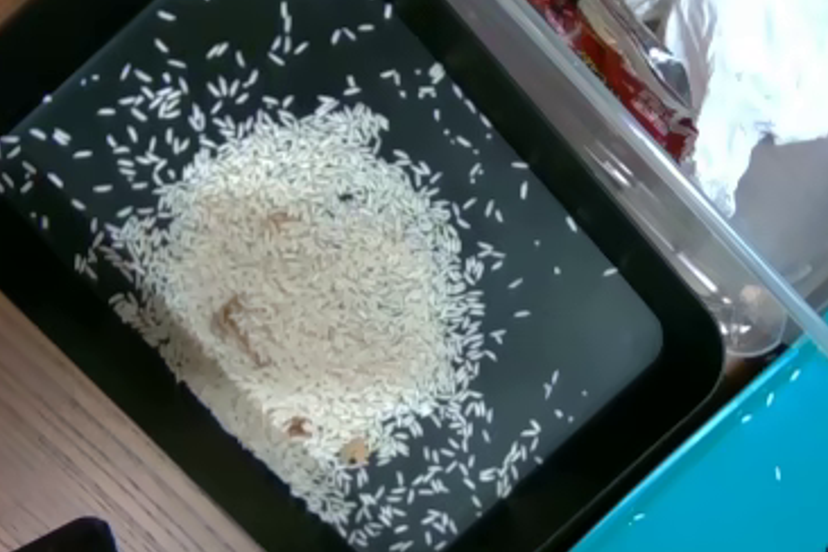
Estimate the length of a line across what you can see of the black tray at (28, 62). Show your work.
Actual size ≈ 20.0 cm
Opposite edges: (134, 418), (510, 82)
Size in the image = sqrt((510 - 134)^2 + (418 - 82)^2) = 504 px
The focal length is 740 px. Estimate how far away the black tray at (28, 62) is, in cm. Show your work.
Depth = focal length * actual size / size in the image = 740 * 20.0 / 504 = 29.4 cm
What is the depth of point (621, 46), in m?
0.258
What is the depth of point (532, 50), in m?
0.280
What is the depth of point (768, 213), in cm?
31.5
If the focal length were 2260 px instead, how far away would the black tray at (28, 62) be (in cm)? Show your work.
Depth = focal length * actual size / size in the image = 2260 * 20.0 / 504 = 89.7 cm
